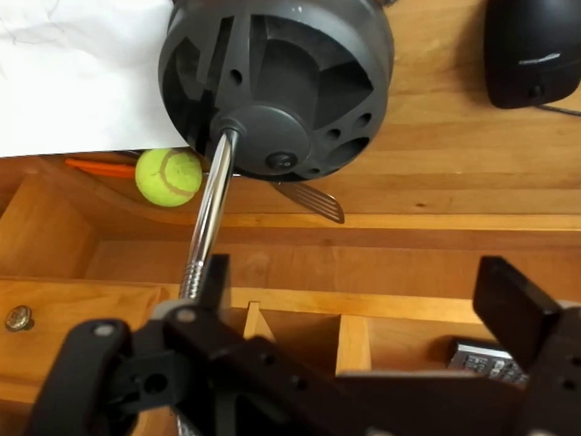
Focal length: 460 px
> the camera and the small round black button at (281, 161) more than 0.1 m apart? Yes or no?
yes
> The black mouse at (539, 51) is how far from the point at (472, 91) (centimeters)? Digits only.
7.0
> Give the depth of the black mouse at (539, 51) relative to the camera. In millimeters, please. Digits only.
291
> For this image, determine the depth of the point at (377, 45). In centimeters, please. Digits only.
29.2
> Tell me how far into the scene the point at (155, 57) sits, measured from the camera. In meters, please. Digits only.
0.367
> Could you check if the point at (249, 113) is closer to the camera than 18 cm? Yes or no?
no
